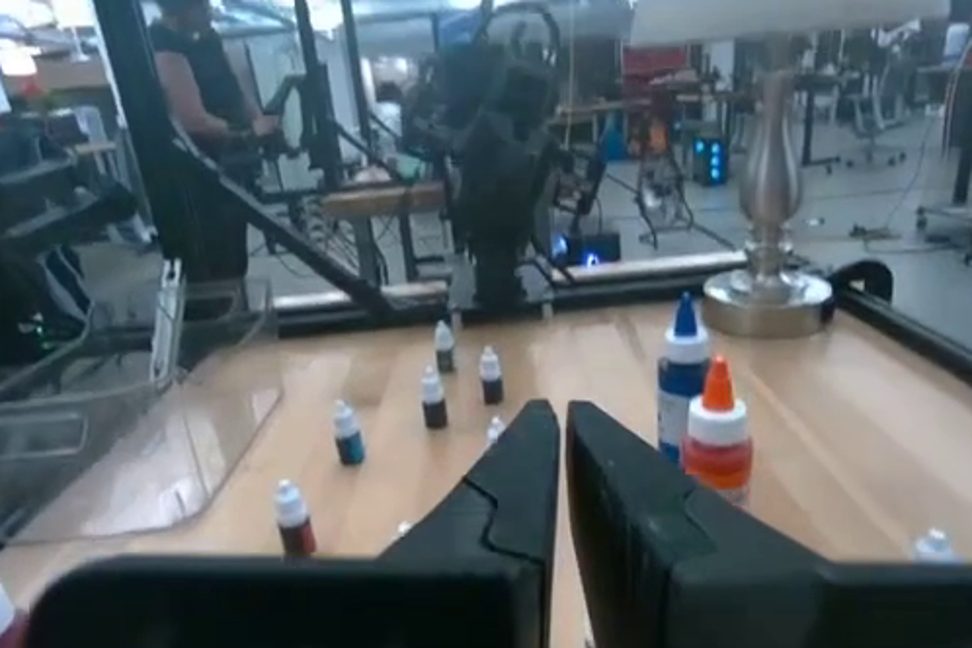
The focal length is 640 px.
(1) After releasing the small dark bottle at (490,367), which way in the camera image should the wrist move to get to the small blue-tipped bottle at (686,358), right or left?
Solution: Right.
(2) Numbering them 1 and 2 from the right in this photo, which gets number 1, the small blue-tipped bottle at (686,358) or the small dark bottle at (490,367)?
Solution: The small blue-tipped bottle.
